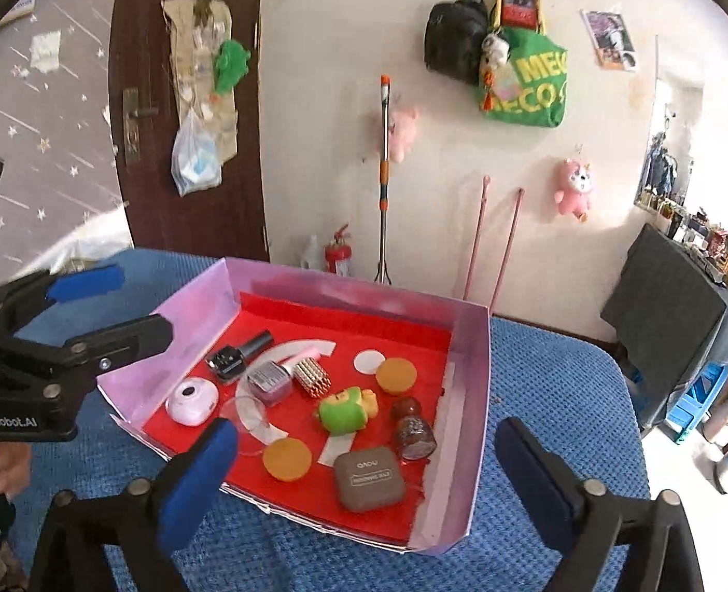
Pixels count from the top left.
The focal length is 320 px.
1. Pick the nearer of pixel (x=620, y=192) and pixel (x=525, y=466).
pixel (x=525, y=466)
2. From where the camera sits, does pixel (x=559, y=558) lie nearer than pixel (x=164, y=184)? Yes or no?
Yes.
3. Quick one: pixel (x=567, y=475) nearer the lens than pixel (x=138, y=217)? Yes or no?
Yes.
4. How far off is pixel (x=464, y=472) from whoever took this picture (centimetres)? Roughly is fine.
18
5. what is distance between pixel (x=525, y=466) and pixel (x=138, y=217)
Answer in centimetres. Roughly is fine.
111
